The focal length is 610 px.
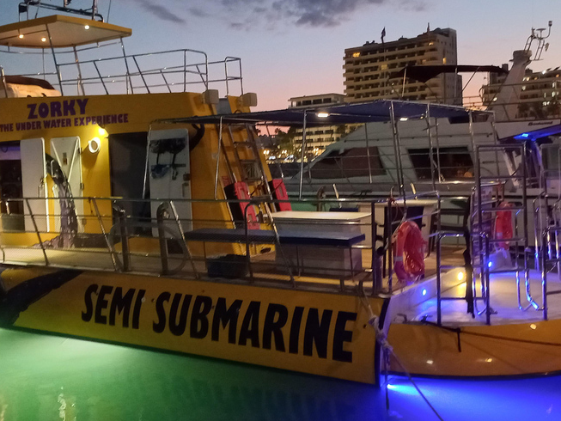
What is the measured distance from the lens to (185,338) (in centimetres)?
586

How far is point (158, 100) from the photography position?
735 cm

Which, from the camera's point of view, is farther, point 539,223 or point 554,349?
point 539,223

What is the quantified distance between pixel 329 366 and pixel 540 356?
65.6 inches

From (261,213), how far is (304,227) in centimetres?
174

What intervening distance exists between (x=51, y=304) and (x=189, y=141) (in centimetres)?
245

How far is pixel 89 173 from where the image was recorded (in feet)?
25.7

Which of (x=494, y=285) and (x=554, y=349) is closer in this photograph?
(x=554, y=349)

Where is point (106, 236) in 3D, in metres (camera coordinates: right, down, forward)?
(-1.83, 0.27, 6.29)

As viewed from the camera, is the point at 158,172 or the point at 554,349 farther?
the point at 158,172

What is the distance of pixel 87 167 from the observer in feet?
25.8

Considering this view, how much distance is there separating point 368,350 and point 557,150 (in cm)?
570

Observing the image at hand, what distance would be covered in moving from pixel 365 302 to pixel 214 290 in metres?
1.57

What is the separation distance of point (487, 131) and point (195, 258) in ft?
30.3

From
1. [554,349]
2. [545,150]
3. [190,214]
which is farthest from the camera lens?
[545,150]

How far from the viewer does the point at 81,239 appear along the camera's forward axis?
25.5 feet

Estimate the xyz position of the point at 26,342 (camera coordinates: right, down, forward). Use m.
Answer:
(-2.88, 1.49, 6.77)

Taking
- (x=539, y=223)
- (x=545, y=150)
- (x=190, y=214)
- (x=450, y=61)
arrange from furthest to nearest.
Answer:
(x=450, y=61), (x=545, y=150), (x=190, y=214), (x=539, y=223)

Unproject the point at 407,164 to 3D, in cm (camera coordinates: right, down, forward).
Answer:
(282, -102, 1355)

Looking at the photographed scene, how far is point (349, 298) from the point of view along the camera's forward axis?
16.7ft

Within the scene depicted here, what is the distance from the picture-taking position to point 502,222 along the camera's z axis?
21.7ft

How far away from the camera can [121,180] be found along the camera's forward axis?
7669 millimetres

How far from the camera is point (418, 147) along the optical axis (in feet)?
44.1
